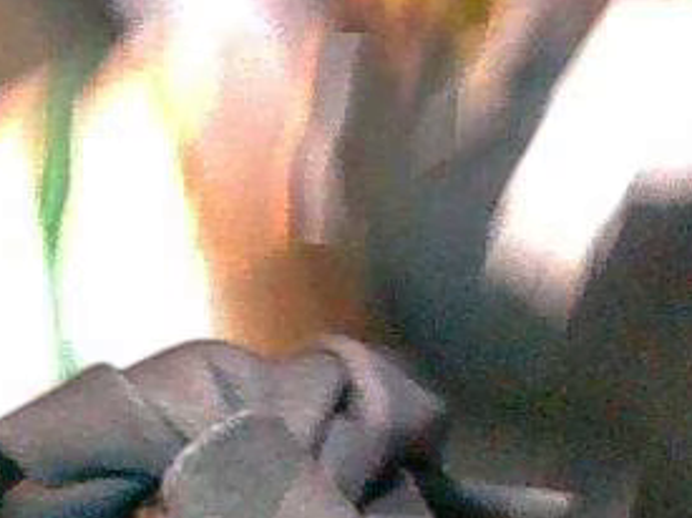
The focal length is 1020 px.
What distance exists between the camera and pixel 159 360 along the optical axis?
11.6 centimetres

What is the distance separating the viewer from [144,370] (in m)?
0.112

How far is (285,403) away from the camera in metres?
0.106

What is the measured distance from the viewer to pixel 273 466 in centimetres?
7.9

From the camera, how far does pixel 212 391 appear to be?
10.7 cm

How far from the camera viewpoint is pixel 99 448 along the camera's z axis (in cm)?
9.4

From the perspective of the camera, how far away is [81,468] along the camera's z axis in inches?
3.70
